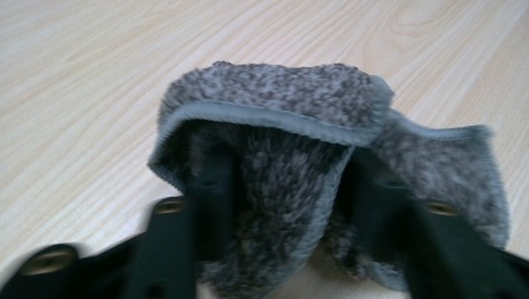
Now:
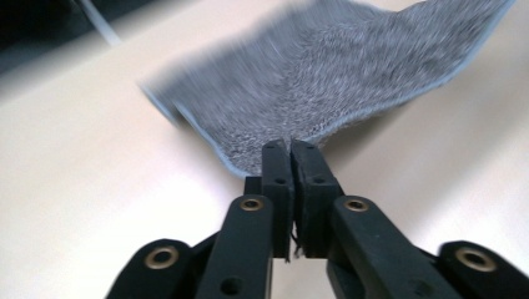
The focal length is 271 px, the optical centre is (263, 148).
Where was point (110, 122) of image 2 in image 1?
out of view
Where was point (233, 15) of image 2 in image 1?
out of view
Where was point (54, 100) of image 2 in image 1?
out of view
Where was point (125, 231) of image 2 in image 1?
out of view
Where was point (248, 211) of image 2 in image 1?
on the gripper
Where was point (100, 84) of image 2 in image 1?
out of view
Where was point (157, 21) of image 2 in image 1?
out of view
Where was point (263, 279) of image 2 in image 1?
on the gripper
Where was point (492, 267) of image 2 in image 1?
on the gripper
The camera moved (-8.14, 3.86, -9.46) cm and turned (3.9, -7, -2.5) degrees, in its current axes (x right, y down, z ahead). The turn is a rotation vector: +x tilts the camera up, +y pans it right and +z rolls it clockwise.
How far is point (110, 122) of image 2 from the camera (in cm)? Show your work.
Same point in image 1: out of view, so can't triangulate
Estimated depth: about 29.3 cm
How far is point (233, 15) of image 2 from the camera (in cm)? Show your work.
Same point in image 1: out of view, so can't triangulate
Estimated depth: about 39.3 cm
